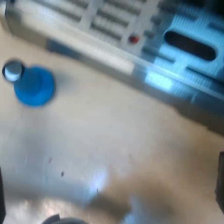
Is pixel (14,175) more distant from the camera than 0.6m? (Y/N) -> N
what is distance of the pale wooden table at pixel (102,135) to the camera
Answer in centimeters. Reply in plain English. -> From the viewpoint of this photo, the pale wooden table at pixel (102,135) is 34.6cm away.
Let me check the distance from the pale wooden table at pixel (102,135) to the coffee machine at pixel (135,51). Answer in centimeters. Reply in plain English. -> Straight-line distance, the pale wooden table at pixel (102,135) to the coffee machine at pixel (135,51): 10.9cm.
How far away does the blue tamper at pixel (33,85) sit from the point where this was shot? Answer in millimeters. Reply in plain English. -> In this image, the depth of the blue tamper at pixel (33,85) is roughly 324mm.
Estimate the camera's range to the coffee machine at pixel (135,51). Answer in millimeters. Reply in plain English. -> The camera sees the coffee machine at pixel (135,51) at a depth of 297mm.
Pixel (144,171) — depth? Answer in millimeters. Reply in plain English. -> Pixel (144,171) appears at a camera distance of 335mm.
